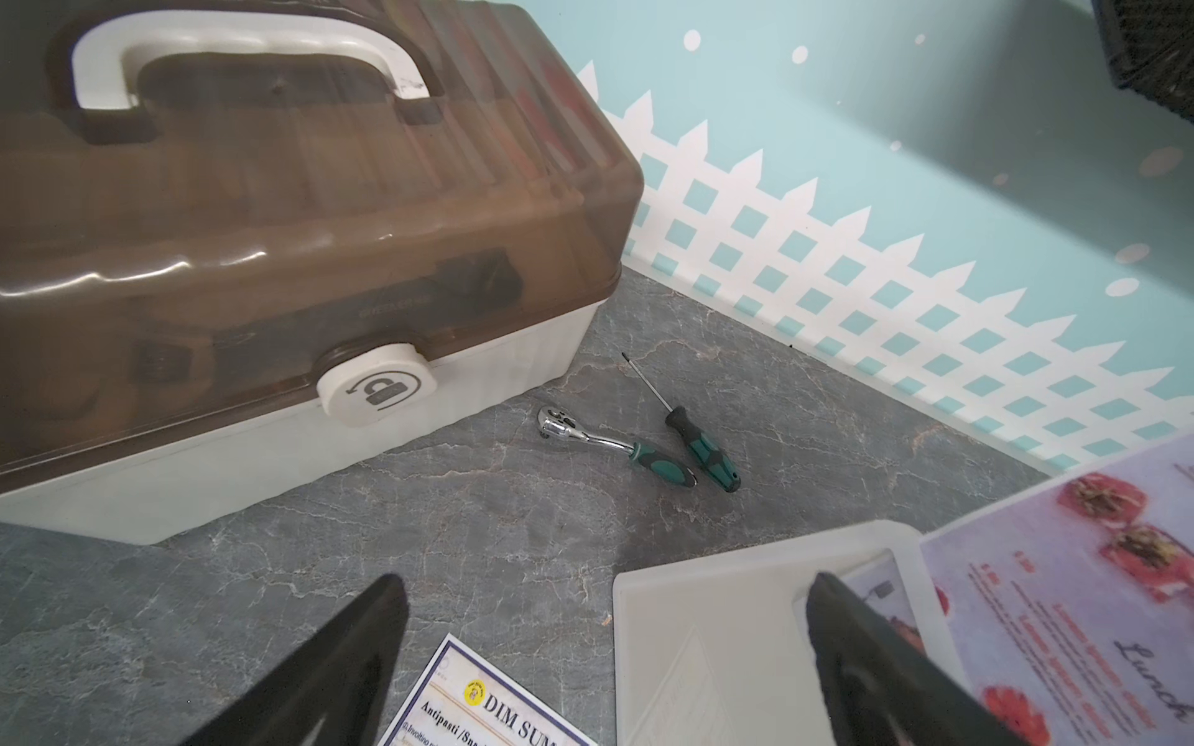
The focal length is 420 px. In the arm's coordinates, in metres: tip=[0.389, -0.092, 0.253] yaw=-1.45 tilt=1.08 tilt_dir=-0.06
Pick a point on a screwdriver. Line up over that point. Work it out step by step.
Screwdriver: pixel (684, 419)
Spot straight below the gripper: (495, 636)
Offset right in the image ~ 0.153 m
Offset up in the image ~ 0.165 m
Image right, in the arm's axes = (cos(yaw), sin(yaw)) = (cos(-1.45), sin(-1.45)) = (0.121, -0.993)
Image up, in the arm's axes = (-sin(yaw), cos(yaw)) = (0.993, 0.121)
Move = offset right * image right + offset up * image up = 0.153 * (0.121, -0.993) + 0.165 * (0.993, 0.121) = (0.182, -0.132) m
New position = tip + move = (0.389, -0.092) + (0.182, -0.132) = (0.571, -0.224) m
Length of the move = sqrt(0.182**2 + (-0.132)**2) = 0.225 m
Lined up before the move (within 0.02 m)? 0.225 >= 0.02, so no
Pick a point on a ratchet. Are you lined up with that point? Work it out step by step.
Ratchet: pixel (607, 442)
Spot straight below the gripper: (495, 636)
Offset right in the image ~ 0.078 m
Offset up in the image ~ 0.138 m
Image right, in the arm's axes = (cos(yaw), sin(yaw)) = (cos(-1.45), sin(-1.45)) = (0.121, -0.993)
Image up, in the arm's axes = (-sin(yaw), cos(yaw)) = (0.993, 0.121)
Move = offset right * image right + offset up * image up = 0.078 * (0.121, -0.993) + 0.138 * (0.993, 0.121) = (0.146, -0.061) m
New position = tip + move = (0.389, -0.092) + (0.146, -0.061) = (0.535, -0.153) m
Length of the move = sqrt(0.146**2 + (-0.061)**2) = 0.158 m
Lined up (within 0.02 m)? 0.158 >= 0.02, so no
